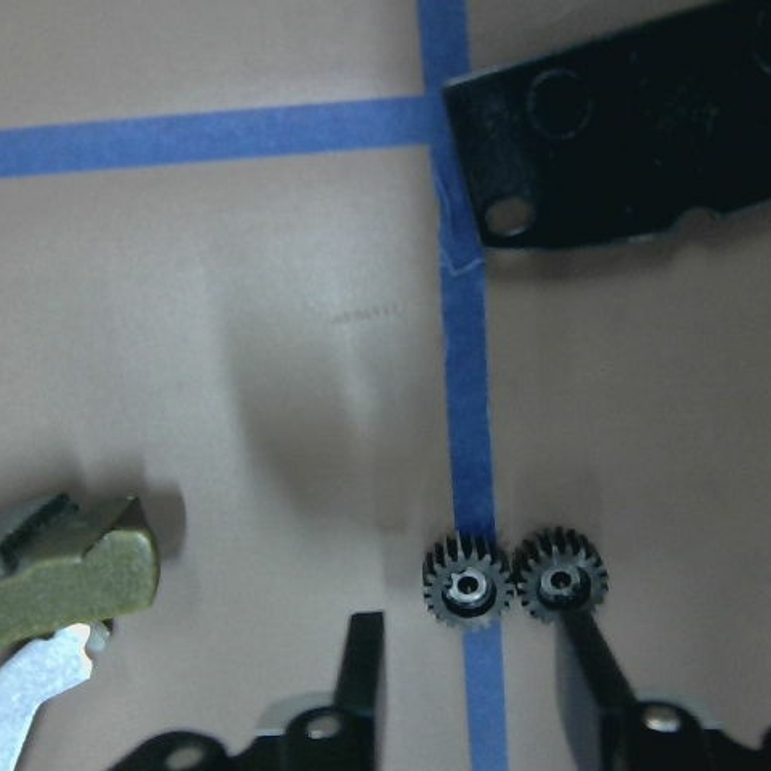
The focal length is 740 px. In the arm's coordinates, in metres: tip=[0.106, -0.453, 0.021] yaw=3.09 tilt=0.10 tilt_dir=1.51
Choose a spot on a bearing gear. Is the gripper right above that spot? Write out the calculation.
Bearing gear: pixel (466, 577)
Where the gripper would land: (464, 607)
Error right in the picture ≈ 0.001 m
Error up in the picture ≈ 0.008 m
Picture right, in the arm's axes = (cos(yaw), sin(yaw)) = (cos(3.09), sin(3.09)) = (-0.999, 0.052)
Picture up, in the arm's axes = (-sin(yaw), cos(yaw)) = (-0.052, -0.999)
Move = error right × picture right + error up × picture up = 0.001 × (-0.999, 0.052) + 0.008 × (-0.052, -0.999) = (-0.001, -0.008) m
Target = tip + move = (0.106, -0.453) + (-0.001, -0.008) = (0.105, -0.461) m
Length of the move = √((-0.001)² + (-0.008)²) = 0.008 m
Lined up (within 0.02 m)? 0.008 < 0.02, so yes
